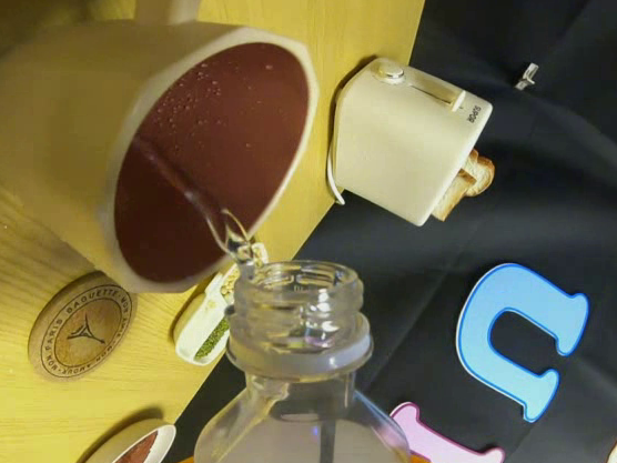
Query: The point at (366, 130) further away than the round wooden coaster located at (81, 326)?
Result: yes
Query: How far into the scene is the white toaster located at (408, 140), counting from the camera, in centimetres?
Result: around 36.3 centimetres
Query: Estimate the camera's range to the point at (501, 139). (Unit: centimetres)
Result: around 82.1 centimetres
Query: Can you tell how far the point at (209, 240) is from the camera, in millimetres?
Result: around 112 millimetres
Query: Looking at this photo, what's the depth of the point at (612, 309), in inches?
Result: around 25.7 inches
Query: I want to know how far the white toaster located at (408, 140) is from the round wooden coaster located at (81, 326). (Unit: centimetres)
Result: around 34.9 centimetres
